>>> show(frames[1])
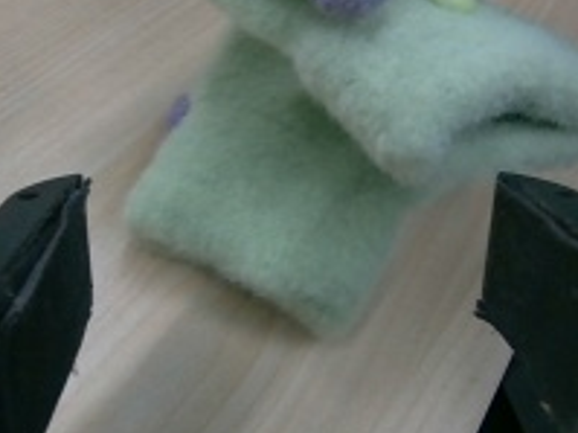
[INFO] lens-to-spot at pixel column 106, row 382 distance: 13cm
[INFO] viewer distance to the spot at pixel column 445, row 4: 11cm
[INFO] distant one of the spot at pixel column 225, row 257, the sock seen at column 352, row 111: the spot at pixel column 225, row 257
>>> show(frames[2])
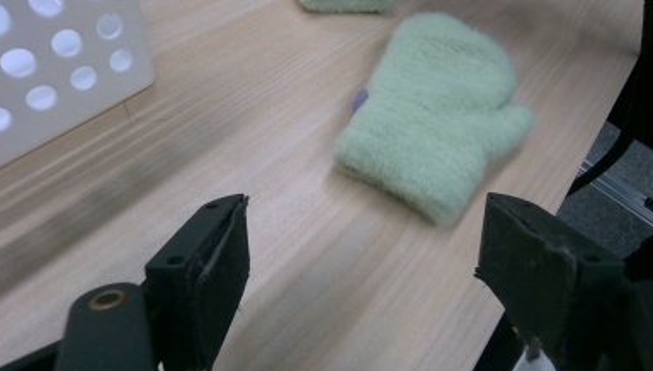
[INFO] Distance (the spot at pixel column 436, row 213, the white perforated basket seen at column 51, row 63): 14cm
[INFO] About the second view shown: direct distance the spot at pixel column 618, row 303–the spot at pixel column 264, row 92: 15cm
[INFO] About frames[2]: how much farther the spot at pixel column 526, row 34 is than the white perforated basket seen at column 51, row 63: 13cm
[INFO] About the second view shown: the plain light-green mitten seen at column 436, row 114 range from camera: 16cm
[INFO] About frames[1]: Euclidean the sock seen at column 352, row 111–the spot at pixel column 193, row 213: 5cm
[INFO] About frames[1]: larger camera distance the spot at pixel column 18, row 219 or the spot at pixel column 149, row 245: the spot at pixel column 149, row 245
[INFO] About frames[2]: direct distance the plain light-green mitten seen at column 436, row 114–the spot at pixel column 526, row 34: 15cm
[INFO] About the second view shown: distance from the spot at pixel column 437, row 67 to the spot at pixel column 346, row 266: 11cm
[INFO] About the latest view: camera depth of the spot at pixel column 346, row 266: 14cm
